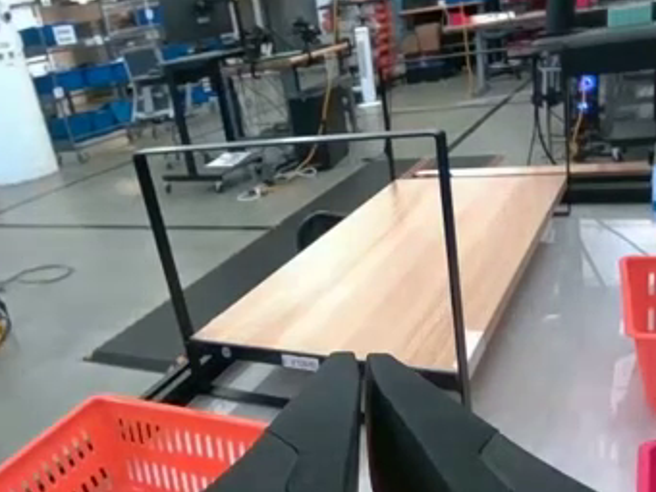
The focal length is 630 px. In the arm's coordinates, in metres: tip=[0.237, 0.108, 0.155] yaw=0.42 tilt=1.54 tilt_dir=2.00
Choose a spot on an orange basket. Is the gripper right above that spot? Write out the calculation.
Orange basket: at (130, 454)
Where the gripper would land: below the image
Gap right in the image ≈ -0.140 m
Gap up in the image ≈ 0.202 m
Image right, in the arm's axes = (cos(yaw), sin(yaw)) = (cos(0.42), sin(0.42)) = (0.913, 0.408)
Image up, in the arm's axes = (-sin(yaw), cos(yaw)) = (-0.408, 0.913)
Move = gap right × image right + gap up × image up = -0.140 × (0.913, 0.408) + 0.202 × (-0.408, 0.913) = (-0.210, 0.127) m
Target = tip + move = (0.237, 0.108) + (-0.210, 0.127) = (0.027, 0.235) m
Length of the move = √((-0.210)² + 0.127²) = 0.245 m
Lined up (within 0.02 m)? 0.245 ≥ 0.02, so no
